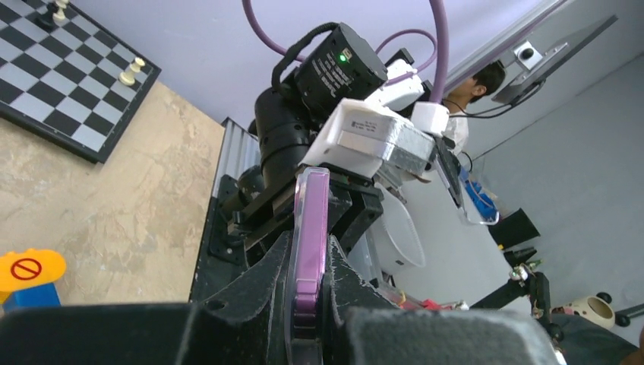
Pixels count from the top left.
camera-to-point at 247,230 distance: 25.1 centimeters
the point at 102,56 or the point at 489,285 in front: The point at 102,56
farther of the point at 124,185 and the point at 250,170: The point at 250,170
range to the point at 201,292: 49.9 centimeters
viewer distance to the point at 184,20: 65.8 centimeters
